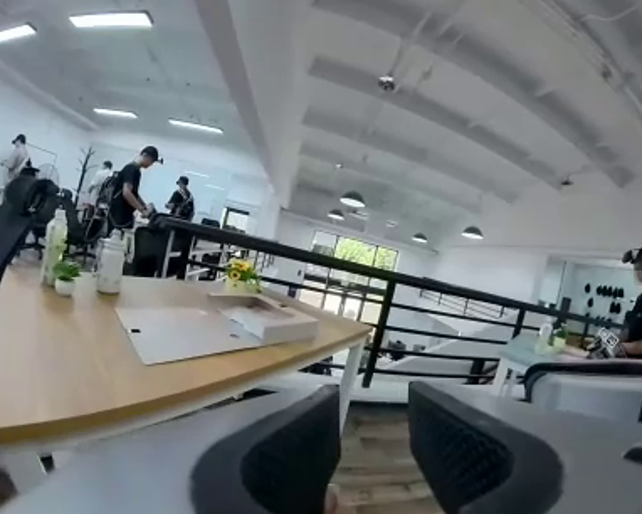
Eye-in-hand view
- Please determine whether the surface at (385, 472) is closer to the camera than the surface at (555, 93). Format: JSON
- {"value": true}
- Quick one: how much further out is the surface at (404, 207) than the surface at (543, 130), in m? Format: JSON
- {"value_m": 3.23}
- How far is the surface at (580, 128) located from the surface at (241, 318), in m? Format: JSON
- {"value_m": 4.51}
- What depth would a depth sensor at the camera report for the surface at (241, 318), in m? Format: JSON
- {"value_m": 0.80}
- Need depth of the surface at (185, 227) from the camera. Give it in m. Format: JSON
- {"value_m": 1.54}
